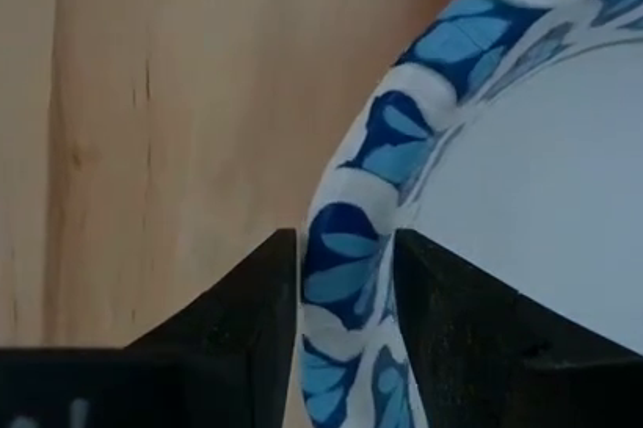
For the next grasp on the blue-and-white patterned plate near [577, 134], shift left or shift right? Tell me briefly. Easy: right.
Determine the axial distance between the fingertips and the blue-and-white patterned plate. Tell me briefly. 4 centimeters along the approach axis.
